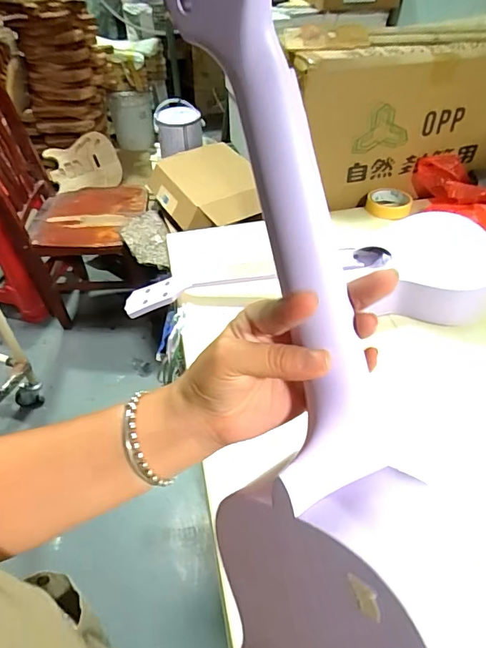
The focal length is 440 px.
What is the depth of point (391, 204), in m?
0.88
